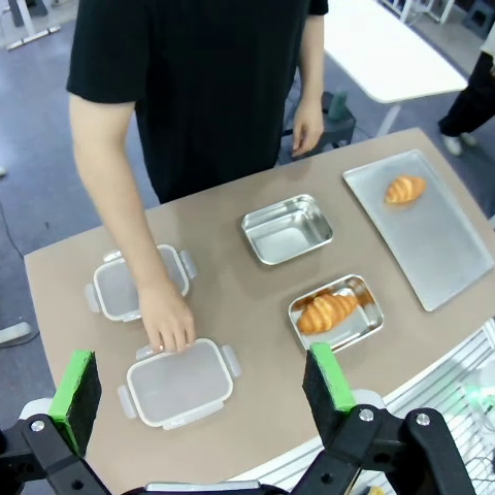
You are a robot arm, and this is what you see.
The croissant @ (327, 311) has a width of 3 inches.
